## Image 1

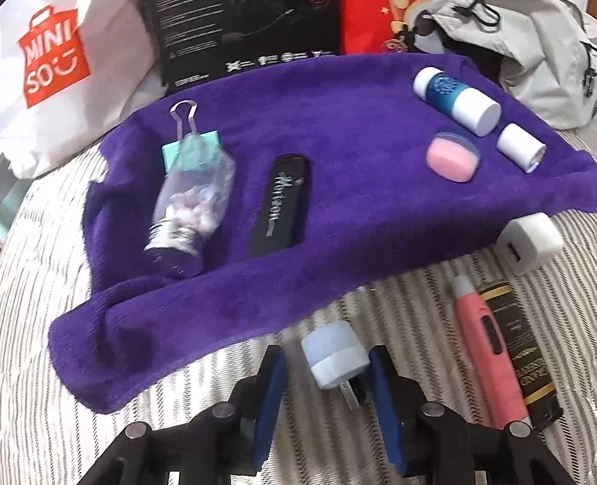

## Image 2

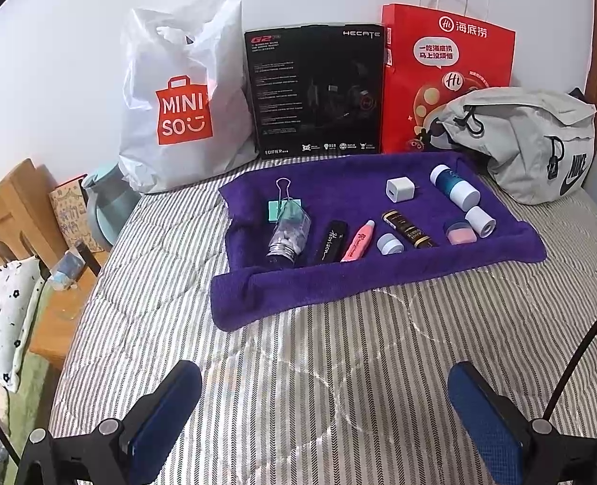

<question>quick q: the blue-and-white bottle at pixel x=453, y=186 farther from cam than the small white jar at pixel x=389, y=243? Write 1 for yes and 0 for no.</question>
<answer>1</answer>
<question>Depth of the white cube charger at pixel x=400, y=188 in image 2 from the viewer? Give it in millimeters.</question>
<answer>approximately 367 millimeters</answer>
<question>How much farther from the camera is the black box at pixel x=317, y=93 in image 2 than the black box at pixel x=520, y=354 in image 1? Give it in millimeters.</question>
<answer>332 millimeters</answer>
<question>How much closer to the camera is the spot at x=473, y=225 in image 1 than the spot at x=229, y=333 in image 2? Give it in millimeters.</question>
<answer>146 millimeters</answer>
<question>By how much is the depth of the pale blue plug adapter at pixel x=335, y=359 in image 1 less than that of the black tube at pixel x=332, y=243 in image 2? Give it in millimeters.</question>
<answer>220 millimeters</answer>
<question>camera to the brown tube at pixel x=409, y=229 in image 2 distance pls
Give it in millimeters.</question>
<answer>approximately 328 millimeters</answer>
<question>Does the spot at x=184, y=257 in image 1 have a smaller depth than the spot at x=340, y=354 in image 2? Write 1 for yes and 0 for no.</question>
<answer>1</answer>
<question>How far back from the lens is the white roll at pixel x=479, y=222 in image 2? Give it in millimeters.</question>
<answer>approximately 310 millimeters</answer>
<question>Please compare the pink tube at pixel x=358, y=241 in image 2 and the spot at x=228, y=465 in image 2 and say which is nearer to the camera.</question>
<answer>the spot at x=228, y=465 in image 2</answer>
